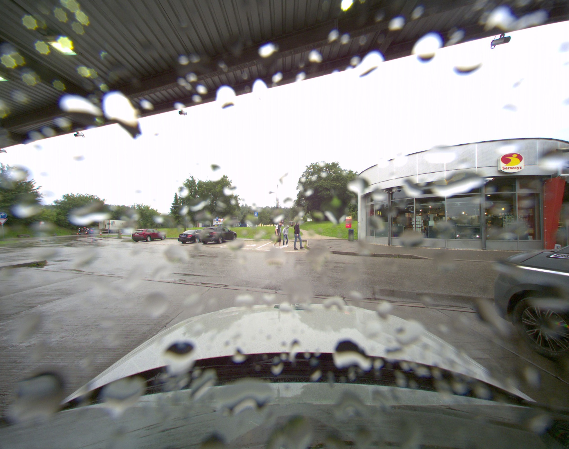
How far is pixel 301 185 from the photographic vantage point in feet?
142

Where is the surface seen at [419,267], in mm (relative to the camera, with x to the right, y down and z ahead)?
(4566, 1515, 7407)

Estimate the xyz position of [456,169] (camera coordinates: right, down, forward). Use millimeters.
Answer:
(8797, -2773, 11112)

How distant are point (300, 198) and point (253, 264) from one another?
123 feet

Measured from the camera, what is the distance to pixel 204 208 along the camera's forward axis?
1990 inches

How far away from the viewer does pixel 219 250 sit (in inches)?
557

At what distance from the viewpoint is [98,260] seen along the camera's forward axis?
10344 mm

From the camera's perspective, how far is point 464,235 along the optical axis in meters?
11.6

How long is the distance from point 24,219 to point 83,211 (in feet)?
53.3

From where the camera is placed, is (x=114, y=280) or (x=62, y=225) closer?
(x=114, y=280)

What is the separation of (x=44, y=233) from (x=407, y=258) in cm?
6717

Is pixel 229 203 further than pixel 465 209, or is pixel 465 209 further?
pixel 229 203

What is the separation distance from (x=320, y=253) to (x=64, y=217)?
229 feet

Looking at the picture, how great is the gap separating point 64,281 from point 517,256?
987 centimetres

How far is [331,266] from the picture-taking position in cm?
753

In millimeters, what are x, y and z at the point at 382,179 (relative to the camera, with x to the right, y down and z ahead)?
(6188, -2878, 14006)

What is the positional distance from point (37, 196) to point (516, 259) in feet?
224

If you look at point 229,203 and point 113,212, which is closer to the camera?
point 229,203

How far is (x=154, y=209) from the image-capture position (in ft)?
260

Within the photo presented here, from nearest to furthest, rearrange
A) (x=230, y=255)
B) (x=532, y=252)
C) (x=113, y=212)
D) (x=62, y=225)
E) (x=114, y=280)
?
(x=532, y=252) → (x=114, y=280) → (x=230, y=255) → (x=62, y=225) → (x=113, y=212)

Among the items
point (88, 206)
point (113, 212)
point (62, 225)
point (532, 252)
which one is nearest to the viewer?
point (532, 252)

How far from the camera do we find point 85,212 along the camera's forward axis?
56250 mm

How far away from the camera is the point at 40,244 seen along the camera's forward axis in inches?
1635
